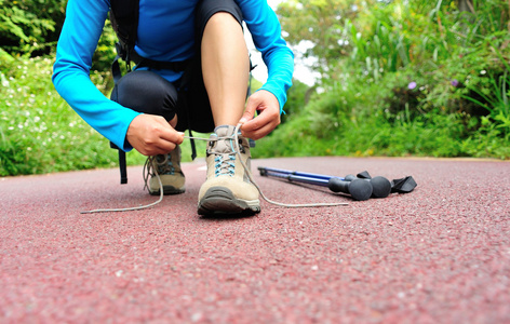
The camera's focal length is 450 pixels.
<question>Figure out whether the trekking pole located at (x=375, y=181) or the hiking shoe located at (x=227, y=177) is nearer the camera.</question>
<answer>The hiking shoe.</answer>
